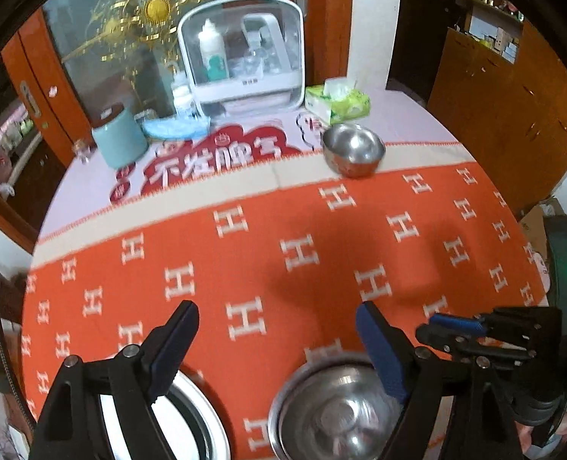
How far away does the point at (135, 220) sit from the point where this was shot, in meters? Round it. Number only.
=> 0.36
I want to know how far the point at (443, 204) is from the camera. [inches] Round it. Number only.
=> 14
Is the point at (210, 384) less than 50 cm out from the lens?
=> Yep
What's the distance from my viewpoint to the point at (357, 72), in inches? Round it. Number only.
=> 22
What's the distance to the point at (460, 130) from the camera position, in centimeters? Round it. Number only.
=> 141
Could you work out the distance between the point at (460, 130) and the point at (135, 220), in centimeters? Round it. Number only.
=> 223
